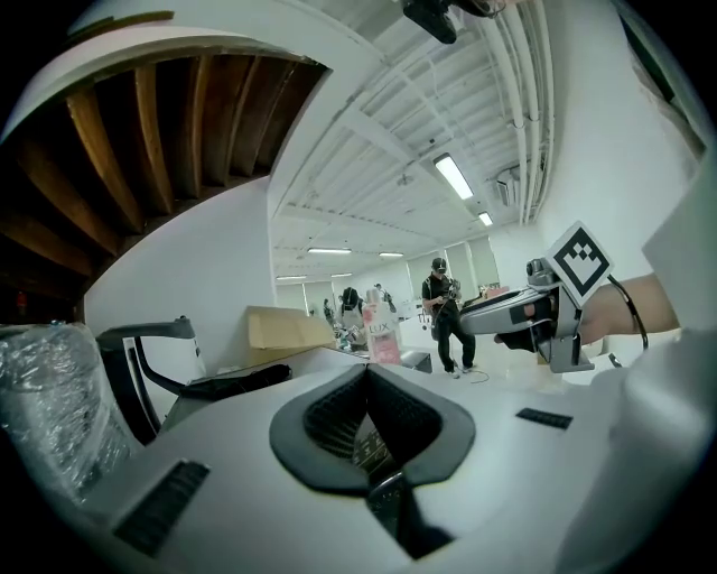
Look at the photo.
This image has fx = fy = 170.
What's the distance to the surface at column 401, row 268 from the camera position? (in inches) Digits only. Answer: 211.7
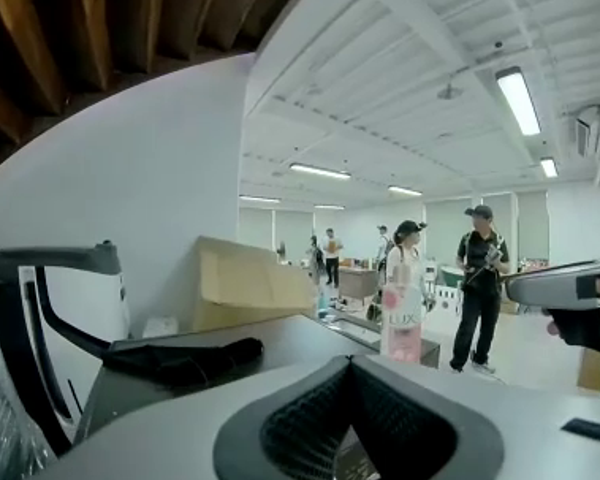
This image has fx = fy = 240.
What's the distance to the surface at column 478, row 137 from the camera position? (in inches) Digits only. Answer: 97.9
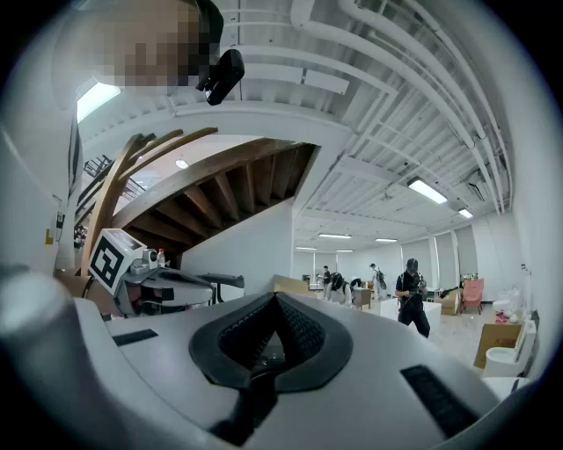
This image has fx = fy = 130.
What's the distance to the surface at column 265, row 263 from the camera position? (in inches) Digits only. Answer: 80.1
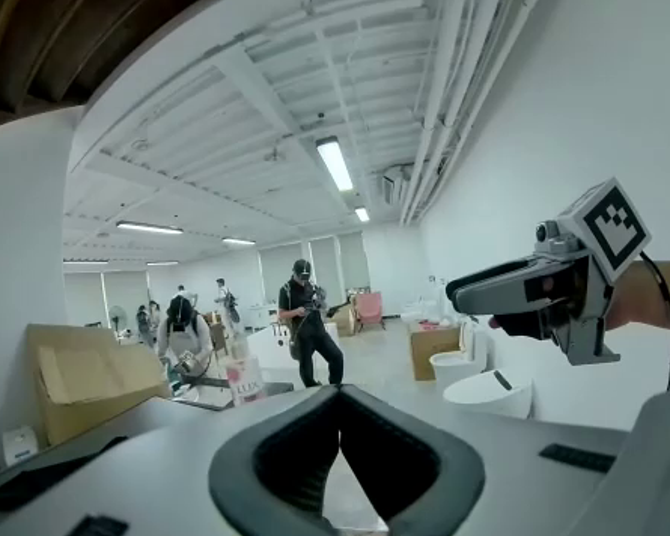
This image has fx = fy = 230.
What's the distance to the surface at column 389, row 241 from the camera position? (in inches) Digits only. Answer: 194.6
